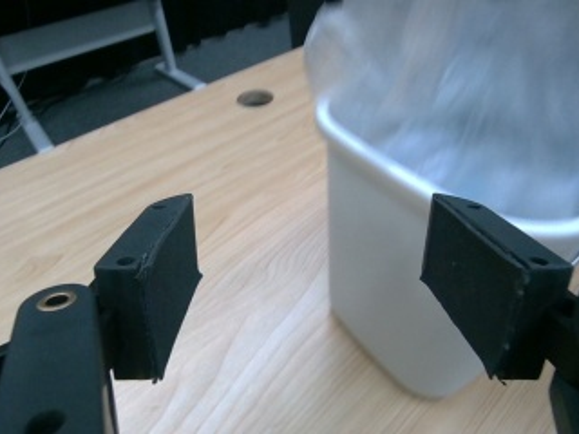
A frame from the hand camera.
The camera's distance to the spot at pixel (151,58) comes out to 2.298 m.
Between the spot at pixel (82,194) and the spot at pixel (279,76), the nearer to the camera turns out to be the spot at pixel (82,194).
In this image, the depth of the spot at pixel (353,219) is roughly 0.201 m.
The camera's distance to the spot at pixel (55,80) comes out to 1.966 m.
From the viewpoint of this photo, the spot at pixel (332,223) is 0.221 m away.
The camera sees the spot at pixel (180,38) at a depth of 2.312 m.
